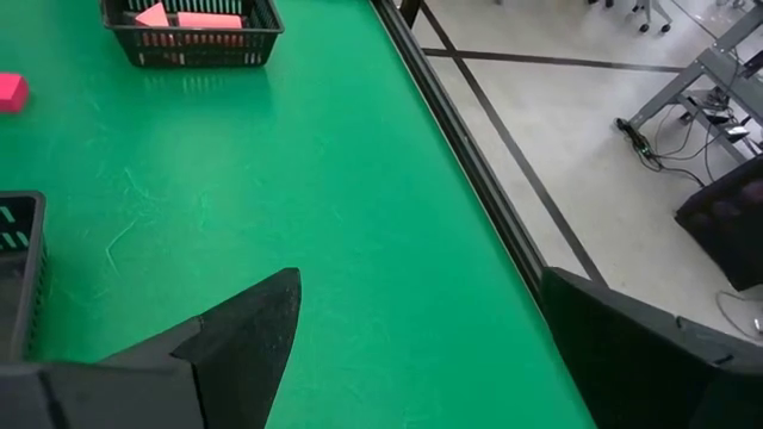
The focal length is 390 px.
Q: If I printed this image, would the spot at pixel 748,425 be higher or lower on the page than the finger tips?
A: The spot at pixel 748,425 is lower in the image.
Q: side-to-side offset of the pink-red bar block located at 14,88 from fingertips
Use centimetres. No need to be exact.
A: To be in line with the pink-red bar block located at 14,88, the fingertips should slide 30 centimetres to the left.
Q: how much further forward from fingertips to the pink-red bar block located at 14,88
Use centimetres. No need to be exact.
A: The axial distance from the jaws to the pink-red bar block located at 14,88 is 22 centimetres.
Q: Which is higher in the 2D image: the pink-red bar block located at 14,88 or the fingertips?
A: The pink-red bar block located at 14,88 is higher in the 2D image.
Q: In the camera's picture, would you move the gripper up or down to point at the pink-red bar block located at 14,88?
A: Per the wrist feed, pointing the jaws at the pink-red bar block located at 14,88 needs a move up.
